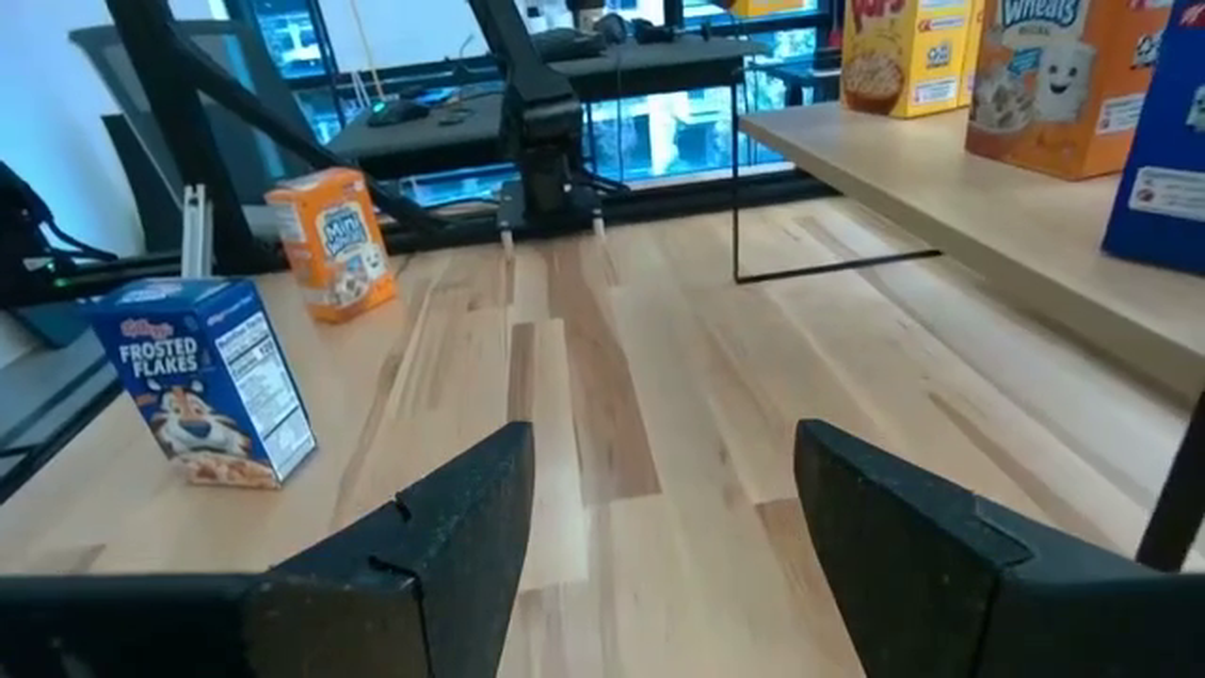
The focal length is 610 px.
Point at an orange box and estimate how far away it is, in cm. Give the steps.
Pixel: (332, 242)
Edge pixels: (310, 174), (357, 313)
Span in the image = sqrt((357 - 310)**2 + (313 - 174)**2) = 147 px
Actual span ~ 12.9 cm
Distance = focal length * actual span / span in the image = 610 * 12.9 / 147 = 53.5 cm
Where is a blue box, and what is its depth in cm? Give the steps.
Pixel: (185, 336)
Edge pixels: (160, 279), (263, 486)
Span in the image = sqrt((263 - 160)**2 + (486 - 279)**2) = 231 px
Actual span ~ 13.1 cm
Distance = focal length * actual span / span in the image = 610 * 13.1 / 231 = 34.6 cm
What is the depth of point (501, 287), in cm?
60.3
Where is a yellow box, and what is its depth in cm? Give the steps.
Pixel: (906, 34)
Edge pixels: (844, 59), (963, 59)
Span in the image = 963 - 844 = 119 px
Actual span ~ 7.8 cm
Distance = focal length * actual span / span in the image = 610 * 7.8 / 119 = 40.0 cm
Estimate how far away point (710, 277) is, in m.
0.577
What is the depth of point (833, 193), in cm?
75.1
